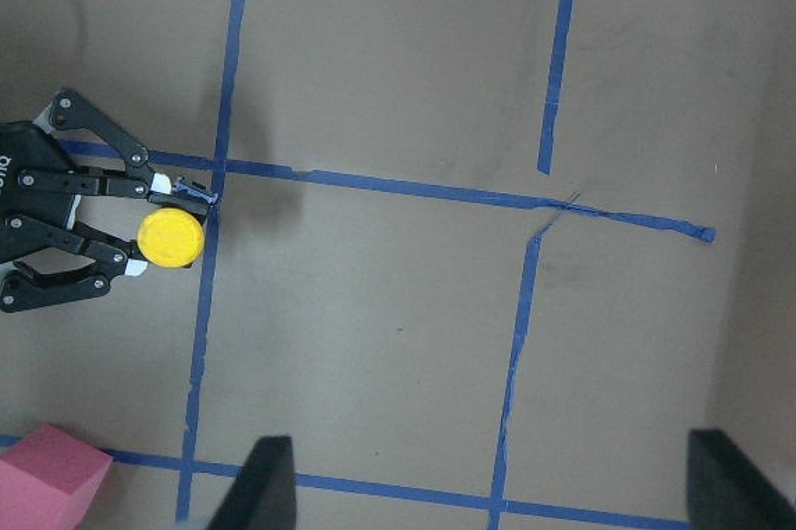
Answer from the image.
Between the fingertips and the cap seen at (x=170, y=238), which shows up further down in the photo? The fingertips.
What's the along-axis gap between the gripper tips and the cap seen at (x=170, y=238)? About 8.9 inches.
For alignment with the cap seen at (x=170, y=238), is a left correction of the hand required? yes
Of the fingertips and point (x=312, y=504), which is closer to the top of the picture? The fingertips.
